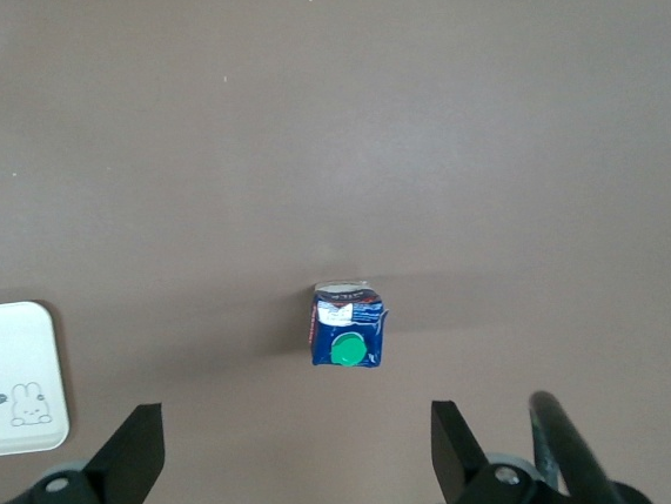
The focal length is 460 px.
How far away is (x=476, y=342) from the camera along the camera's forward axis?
64.1 cm

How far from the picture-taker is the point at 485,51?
1.974ft

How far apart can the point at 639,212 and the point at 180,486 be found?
758 millimetres

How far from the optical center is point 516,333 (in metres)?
0.640

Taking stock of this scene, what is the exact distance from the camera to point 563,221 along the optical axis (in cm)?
62.4

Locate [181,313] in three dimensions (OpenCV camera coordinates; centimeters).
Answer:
(-21.7, 8.6, 63.8)

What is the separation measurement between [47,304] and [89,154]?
8.78 inches

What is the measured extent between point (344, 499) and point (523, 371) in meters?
0.317

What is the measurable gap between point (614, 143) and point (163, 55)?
0.621 metres

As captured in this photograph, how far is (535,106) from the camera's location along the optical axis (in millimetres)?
609

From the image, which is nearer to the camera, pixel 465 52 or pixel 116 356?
pixel 465 52

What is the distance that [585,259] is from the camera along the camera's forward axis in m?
0.629

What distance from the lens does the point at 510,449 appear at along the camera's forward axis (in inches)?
25.85

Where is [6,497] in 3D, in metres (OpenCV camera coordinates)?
(-0.485, 0.362, 0.664)

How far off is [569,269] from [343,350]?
0.374 metres

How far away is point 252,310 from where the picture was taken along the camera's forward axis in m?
0.638

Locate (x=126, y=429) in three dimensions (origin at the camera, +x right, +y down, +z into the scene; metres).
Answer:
(-0.066, 0.056, 0.143)

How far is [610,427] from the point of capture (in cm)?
65.3

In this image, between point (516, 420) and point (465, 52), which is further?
point (516, 420)

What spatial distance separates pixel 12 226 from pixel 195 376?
13.17 inches

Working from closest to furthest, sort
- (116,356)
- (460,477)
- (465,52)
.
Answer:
(460,477)
(465,52)
(116,356)

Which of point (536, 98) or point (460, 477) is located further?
point (536, 98)

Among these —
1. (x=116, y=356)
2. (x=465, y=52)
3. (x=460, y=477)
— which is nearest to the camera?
(x=460, y=477)
